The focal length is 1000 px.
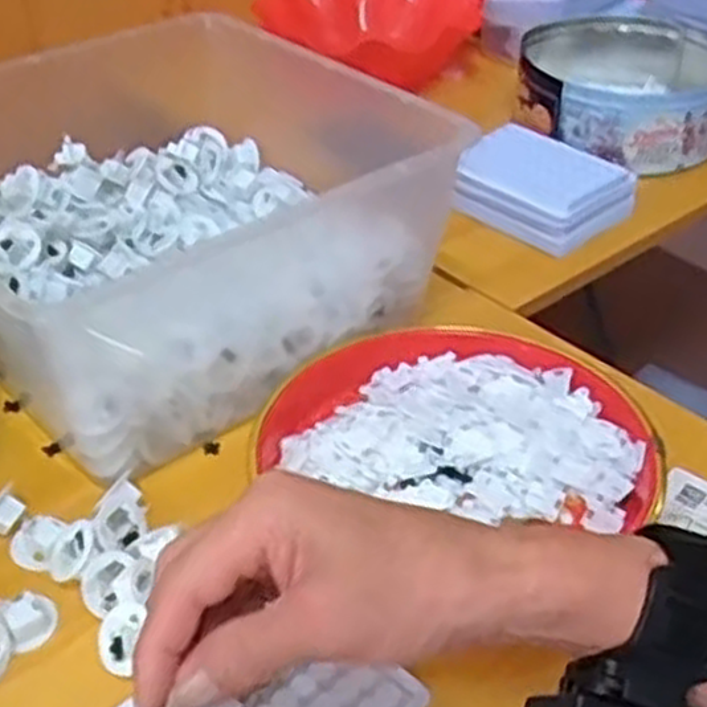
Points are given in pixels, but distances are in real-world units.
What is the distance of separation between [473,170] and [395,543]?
19.14 inches

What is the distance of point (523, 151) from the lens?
784 mm

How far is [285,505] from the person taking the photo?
13.18 inches

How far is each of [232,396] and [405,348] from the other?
11.3 cm

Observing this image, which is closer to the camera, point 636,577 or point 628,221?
point 636,577

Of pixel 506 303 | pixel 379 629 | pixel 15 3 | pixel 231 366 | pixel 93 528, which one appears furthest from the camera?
pixel 15 3

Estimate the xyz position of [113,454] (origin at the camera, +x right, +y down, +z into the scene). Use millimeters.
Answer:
(-128, 55, 533)

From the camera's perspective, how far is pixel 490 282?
27.99 inches

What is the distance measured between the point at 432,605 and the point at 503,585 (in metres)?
0.026

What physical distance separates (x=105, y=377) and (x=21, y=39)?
1.700ft

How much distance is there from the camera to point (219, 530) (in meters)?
0.338

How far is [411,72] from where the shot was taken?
0.878 metres

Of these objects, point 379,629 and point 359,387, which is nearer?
point 379,629

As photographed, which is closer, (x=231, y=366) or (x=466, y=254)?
(x=231, y=366)

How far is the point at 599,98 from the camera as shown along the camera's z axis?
78.6 cm

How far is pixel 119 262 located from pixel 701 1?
0.567 m

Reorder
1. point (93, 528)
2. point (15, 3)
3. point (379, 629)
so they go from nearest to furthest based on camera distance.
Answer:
point (379, 629) → point (93, 528) → point (15, 3)

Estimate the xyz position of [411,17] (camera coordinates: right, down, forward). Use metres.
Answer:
(0.058, -0.335, 1.014)

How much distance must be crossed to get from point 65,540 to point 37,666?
0.066m

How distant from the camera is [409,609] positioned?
0.327 m

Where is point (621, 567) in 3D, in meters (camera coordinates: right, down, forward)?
(0.094, 0.075, 0.343)

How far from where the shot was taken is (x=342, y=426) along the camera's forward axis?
55.6 centimetres

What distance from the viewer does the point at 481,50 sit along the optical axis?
1.000m
